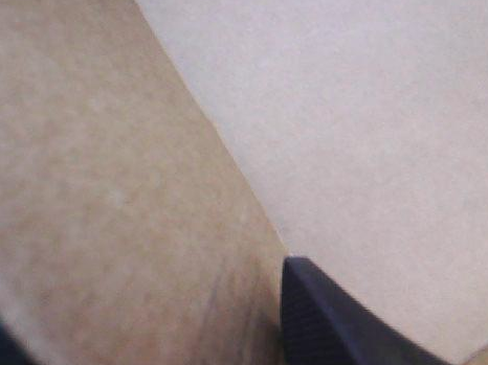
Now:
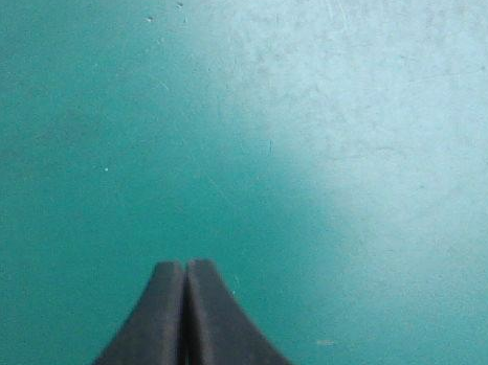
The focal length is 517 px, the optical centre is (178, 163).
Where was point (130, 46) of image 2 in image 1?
out of view
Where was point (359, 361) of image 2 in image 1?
out of view
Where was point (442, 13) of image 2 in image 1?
out of view
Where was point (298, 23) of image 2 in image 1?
out of view
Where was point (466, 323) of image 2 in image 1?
out of view
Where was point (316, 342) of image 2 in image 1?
out of view
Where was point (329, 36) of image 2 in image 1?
out of view
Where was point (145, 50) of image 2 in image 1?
out of view
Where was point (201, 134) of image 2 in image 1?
out of view
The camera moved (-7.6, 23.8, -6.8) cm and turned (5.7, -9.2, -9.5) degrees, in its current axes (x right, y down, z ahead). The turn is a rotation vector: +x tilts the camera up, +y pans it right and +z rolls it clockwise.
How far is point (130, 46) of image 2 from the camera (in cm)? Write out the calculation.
In image 1: out of view, so can't triangulate
Estimated depth ≈ 26.5 cm
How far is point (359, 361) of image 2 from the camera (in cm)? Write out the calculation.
In image 1: out of view, so can't triangulate
Estimated depth ≈ 24.9 cm
